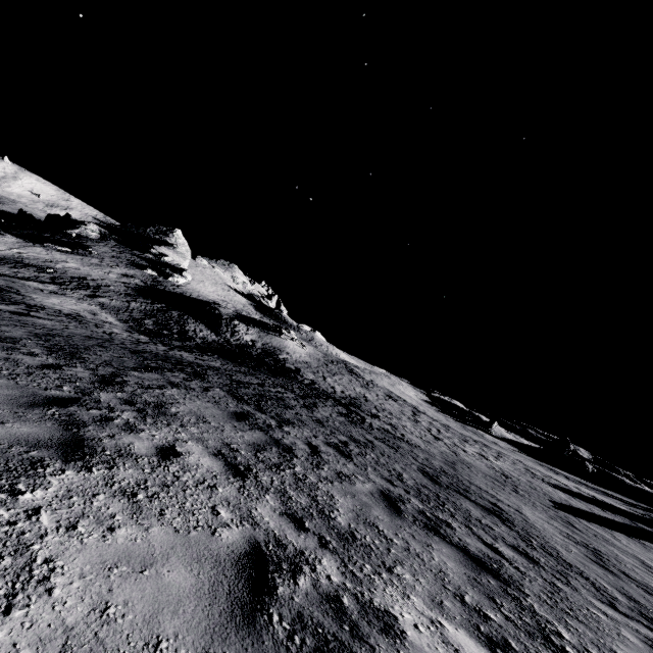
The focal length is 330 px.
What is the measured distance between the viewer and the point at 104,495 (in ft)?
9.75

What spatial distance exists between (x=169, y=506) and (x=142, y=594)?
1.20 meters

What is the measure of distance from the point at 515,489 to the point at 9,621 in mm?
16317

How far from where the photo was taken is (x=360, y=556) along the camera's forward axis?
392cm

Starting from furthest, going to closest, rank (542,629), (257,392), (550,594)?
(257,392), (550,594), (542,629)

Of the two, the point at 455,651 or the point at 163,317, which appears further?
the point at 163,317

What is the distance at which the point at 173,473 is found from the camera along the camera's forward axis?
13.1ft

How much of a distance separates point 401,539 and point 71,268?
4326cm

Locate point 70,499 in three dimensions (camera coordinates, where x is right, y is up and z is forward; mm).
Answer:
(-2130, -1441, 2721)

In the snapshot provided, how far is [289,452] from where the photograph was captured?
6855mm

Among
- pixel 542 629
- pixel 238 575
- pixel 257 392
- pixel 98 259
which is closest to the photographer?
pixel 238 575

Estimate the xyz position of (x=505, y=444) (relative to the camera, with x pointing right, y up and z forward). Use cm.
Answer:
(2818, -1854, 5138)

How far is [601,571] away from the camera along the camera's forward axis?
7156 mm

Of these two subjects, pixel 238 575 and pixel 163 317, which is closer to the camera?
pixel 238 575

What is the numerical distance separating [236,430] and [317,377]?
24.3 m

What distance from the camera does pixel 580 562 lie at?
7203 mm

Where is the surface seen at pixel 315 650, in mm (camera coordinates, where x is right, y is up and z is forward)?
(-72, -2190, 2207)

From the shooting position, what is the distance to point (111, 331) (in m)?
17.5

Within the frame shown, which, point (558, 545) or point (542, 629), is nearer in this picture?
point (542, 629)

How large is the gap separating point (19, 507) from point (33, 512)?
4.0 inches

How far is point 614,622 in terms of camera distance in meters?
4.84

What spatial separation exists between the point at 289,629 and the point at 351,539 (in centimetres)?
210

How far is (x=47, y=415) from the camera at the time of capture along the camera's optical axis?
4.30m
